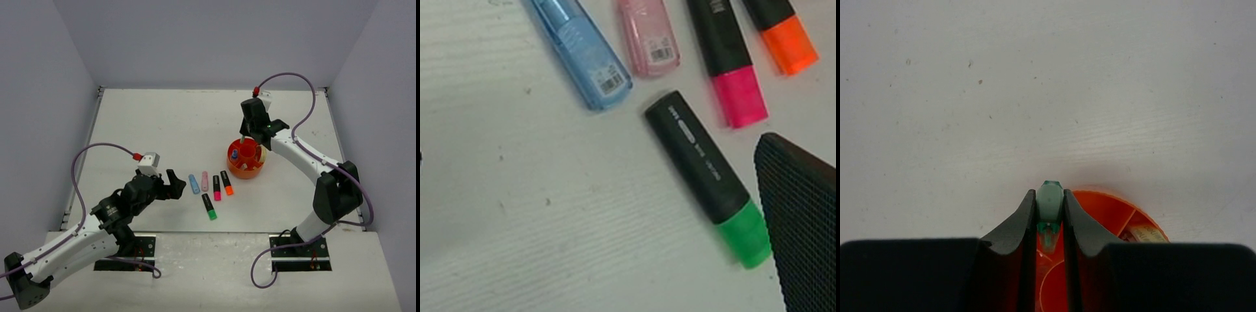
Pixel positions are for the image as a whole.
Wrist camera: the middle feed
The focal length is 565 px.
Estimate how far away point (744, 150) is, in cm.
33.3
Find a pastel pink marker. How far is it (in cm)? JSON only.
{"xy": [640, 0], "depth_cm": 30.6}
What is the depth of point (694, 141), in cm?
30.5
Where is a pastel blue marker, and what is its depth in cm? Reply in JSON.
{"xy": [573, 35], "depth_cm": 28.6}
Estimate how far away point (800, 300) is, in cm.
11.8
